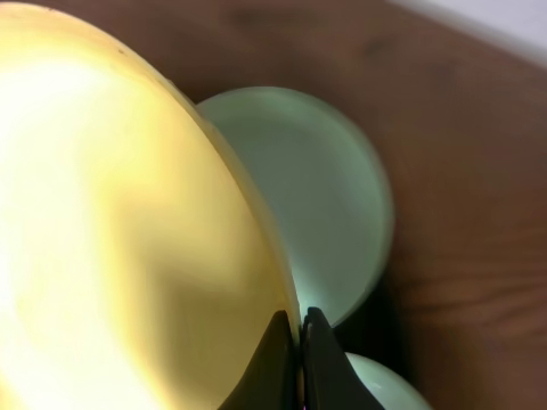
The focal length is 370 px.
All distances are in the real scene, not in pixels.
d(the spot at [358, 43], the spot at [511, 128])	197 mm.
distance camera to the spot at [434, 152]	365 mm.
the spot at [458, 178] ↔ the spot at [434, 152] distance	36 mm.
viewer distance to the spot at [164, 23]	325 mm.
